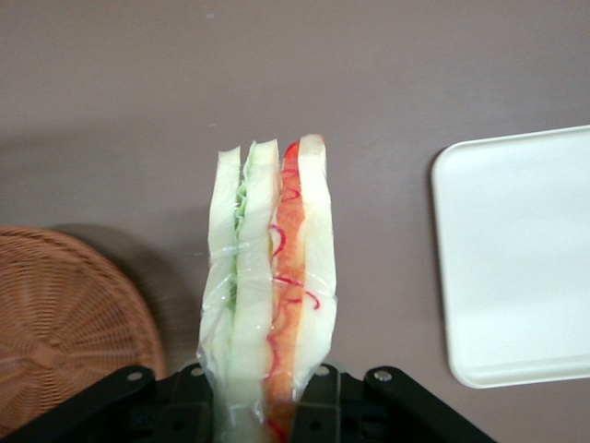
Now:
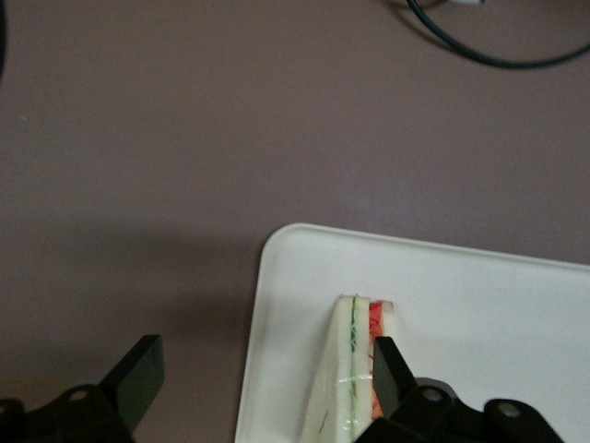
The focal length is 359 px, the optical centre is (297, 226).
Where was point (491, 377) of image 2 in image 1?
out of view
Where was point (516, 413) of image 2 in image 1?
on the gripper
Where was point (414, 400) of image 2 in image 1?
on the gripper
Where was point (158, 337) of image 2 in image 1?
on the gripper
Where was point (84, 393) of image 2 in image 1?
on the gripper
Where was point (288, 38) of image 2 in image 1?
out of view
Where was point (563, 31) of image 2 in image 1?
out of view
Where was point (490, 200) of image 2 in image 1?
out of view
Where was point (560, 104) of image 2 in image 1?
out of view
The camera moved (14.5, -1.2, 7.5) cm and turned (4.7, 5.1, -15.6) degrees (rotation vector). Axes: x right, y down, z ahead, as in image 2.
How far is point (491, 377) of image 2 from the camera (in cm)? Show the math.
Same point in image 1: out of view, so can't triangulate
Depth by eye ≈ 32.4 cm
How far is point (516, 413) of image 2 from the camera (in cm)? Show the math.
Same point in image 1: it moves with the camera, so can't triangulate
Depth by eye ≈ 9.3 cm
